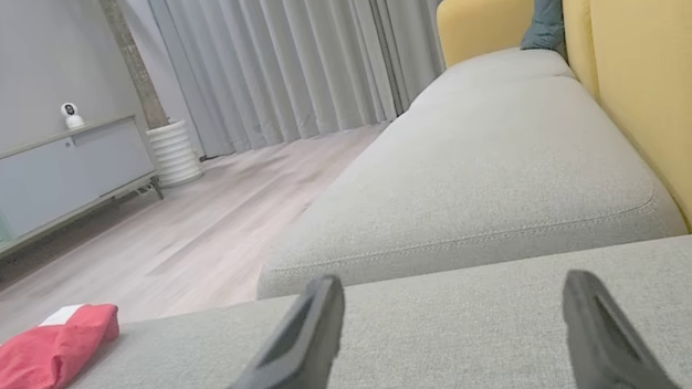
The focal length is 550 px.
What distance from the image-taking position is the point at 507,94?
136.3 cm

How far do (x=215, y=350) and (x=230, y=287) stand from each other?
4.159 ft

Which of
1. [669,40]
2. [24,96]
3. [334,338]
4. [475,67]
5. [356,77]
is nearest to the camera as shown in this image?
[334,338]

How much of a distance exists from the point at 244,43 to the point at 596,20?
3.193 m

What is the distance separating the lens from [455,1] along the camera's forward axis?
2851 millimetres

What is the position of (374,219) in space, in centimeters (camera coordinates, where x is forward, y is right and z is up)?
(73.2, 3.8, -3.3)

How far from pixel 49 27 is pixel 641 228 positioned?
3.565m

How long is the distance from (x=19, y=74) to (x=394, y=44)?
2140 mm

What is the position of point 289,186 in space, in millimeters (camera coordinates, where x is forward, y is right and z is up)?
(2809, -273, 37)

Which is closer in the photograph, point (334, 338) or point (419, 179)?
point (334, 338)

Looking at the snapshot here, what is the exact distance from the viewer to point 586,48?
159.9 cm

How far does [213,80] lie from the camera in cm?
427.9

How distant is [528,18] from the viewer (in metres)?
2.595

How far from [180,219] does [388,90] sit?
1778 millimetres

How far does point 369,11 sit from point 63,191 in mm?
2145

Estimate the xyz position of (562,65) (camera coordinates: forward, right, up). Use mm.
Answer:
(1822, 739, 448)

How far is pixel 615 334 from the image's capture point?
82 millimetres

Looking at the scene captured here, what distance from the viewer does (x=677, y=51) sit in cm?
57.2

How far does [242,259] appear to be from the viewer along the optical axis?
190.2 centimetres

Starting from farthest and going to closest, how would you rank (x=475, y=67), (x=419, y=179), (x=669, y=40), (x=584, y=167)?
(x=475, y=67) → (x=419, y=179) → (x=584, y=167) → (x=669, y=40)

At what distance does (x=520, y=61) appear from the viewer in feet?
6.990

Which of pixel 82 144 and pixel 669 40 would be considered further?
pixel 82 144

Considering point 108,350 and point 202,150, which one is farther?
point 202,150
